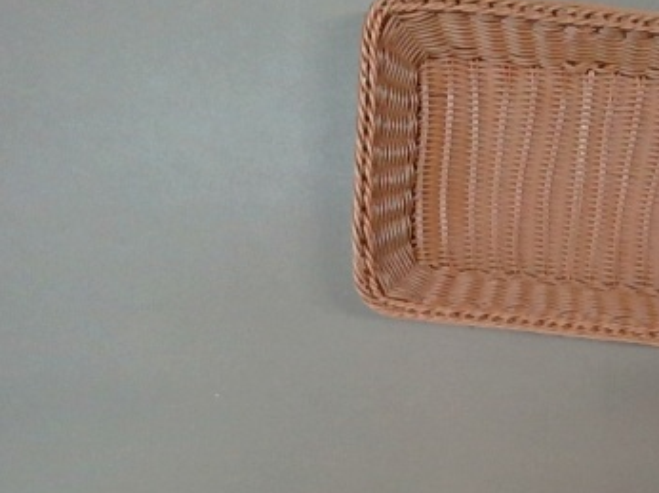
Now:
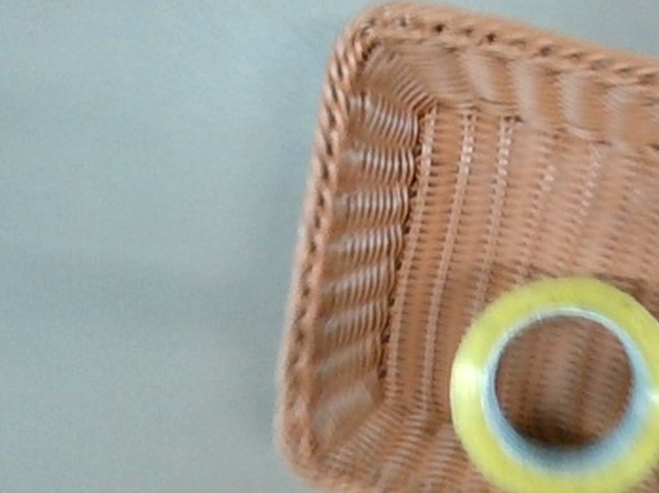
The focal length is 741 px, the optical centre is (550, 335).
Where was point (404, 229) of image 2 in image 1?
[417, 142]
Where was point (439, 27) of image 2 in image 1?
[425, 0]
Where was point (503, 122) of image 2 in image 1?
[471, 62]
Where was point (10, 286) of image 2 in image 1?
[152, 225]
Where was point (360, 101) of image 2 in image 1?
[383, 55]
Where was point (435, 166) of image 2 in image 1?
[431, 97]
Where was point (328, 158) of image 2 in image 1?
[368, 90]
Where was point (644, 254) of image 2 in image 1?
[573, 138]
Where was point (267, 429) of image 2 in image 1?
[339, 299]
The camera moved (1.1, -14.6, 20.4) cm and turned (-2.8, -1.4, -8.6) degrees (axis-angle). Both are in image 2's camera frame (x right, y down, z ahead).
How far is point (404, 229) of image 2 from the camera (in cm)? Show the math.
Match in image 1: (417, 142)
Lens distortion: small
Corrected for the turn = (417, 142) rotated by (2.8, 1.4, 8.6) degrees = (467, 87)
Shift in y = 87 - 229 = -142 px
Pixels from centre = 87 - 335 = -248 px
Depth = (focal length * move down - pixels from centre * move ahead) / shift = (741 * (-14.6) - (-248) * 20.4) / (-142) = (-10818.6 - (-5059.2)) / (-142) = -5759.4 / (-142) = 40.6 cm
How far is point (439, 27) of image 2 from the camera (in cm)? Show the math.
Match in image 1: (425, 0)
Lens distortion: small
Corrected for the turn = (425, 0) rotated by (2.8, 1.4, 8.6) degrees = (496, -57)
Shift in y = -57 - 27 = -84 px
Pixels from centre = -57 - 335 = -392 px
Depth = (focal length * move down - pixels from centre * move ahead) / shift = (741 * (-14.6) - (-392) * 20.4) / (-84) = (-10818.6 - (-7996.8)) / (-84) = -2821.8 / (-84) = 33.6 cm
